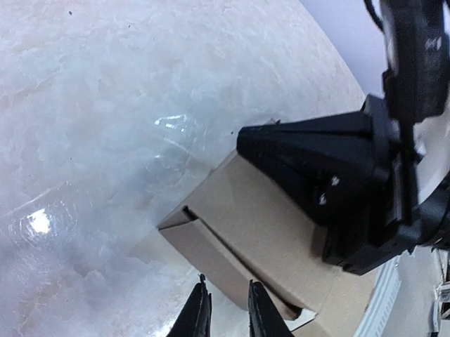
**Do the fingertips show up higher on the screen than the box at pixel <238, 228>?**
No.

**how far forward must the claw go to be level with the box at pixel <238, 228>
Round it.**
Approx. 4 cm.

